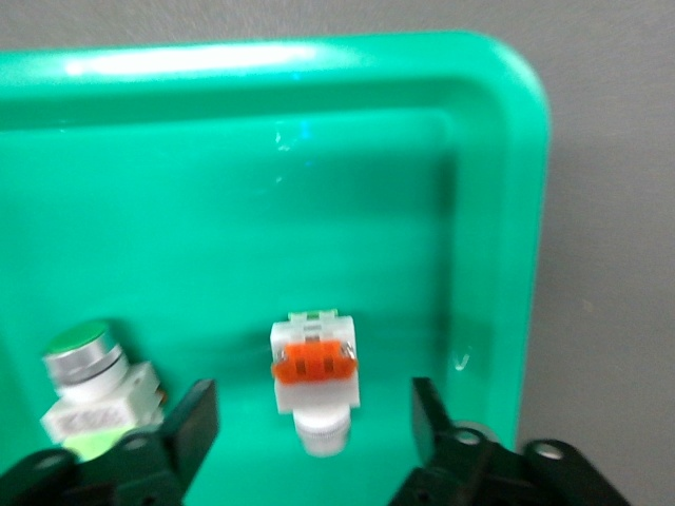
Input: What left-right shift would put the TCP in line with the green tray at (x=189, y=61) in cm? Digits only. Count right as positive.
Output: -4.0
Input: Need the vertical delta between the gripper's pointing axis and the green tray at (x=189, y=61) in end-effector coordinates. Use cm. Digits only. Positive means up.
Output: 12.9
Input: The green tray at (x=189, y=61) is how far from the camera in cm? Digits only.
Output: 13.4
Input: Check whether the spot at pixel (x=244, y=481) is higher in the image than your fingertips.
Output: no
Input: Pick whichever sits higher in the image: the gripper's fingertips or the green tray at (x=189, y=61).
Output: the green tray at (x=189, y=61)
